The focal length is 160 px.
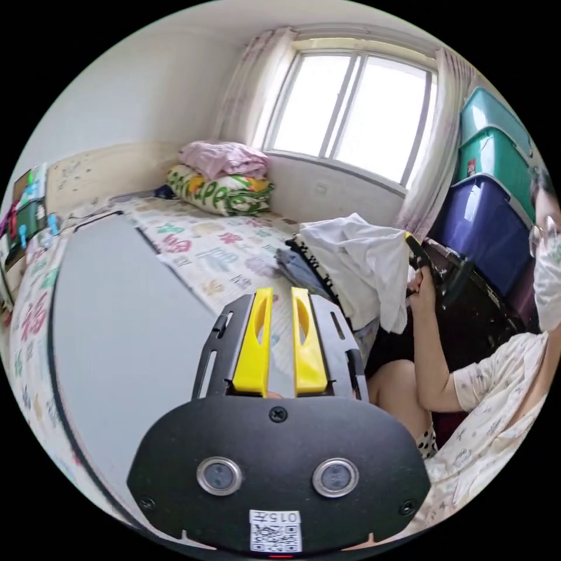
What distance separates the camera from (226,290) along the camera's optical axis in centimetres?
66.6

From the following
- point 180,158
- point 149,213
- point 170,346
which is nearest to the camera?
point 170,346

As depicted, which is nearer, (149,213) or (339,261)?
(339,261)

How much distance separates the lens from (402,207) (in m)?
1.062

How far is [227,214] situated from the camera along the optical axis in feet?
4.845

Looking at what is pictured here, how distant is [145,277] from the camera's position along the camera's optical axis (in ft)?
1.797

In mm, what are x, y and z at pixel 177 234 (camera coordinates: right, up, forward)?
(-715, 355, 961)

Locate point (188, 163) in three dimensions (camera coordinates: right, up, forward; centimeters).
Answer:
(-110.4, 144.9, 142.9)

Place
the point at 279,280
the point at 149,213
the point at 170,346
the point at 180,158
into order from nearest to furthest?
1. the point at 170,346
2. the point at 279,280
3. the point at 149,213
4. the point at 180,158

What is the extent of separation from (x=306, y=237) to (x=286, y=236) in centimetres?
69.5

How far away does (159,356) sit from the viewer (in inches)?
13.78

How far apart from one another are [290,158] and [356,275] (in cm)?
168.6

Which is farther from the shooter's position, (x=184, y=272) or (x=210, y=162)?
(x=210, y=162)

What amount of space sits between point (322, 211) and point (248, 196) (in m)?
0.805

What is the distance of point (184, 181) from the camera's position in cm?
147.0

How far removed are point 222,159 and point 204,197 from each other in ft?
1.332

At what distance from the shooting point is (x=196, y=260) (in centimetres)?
77.5

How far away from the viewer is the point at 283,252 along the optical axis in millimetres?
821

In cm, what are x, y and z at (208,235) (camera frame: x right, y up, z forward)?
(-51.2, 35.6, 105.9)

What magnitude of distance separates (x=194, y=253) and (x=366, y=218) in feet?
4.929

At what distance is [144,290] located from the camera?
1.644 feet

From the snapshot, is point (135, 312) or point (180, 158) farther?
point (180, 158)

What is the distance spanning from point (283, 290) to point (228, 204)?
115.6cm
